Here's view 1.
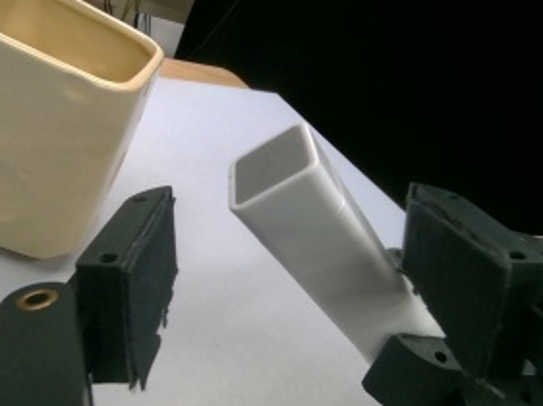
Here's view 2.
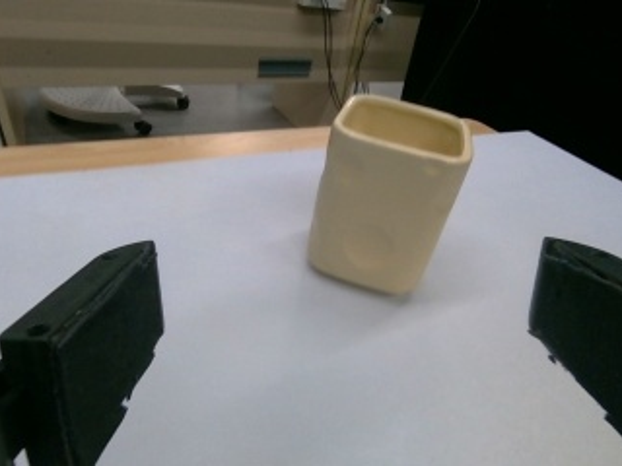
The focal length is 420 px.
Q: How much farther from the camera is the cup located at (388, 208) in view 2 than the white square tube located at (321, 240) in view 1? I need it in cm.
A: 16.0 cm
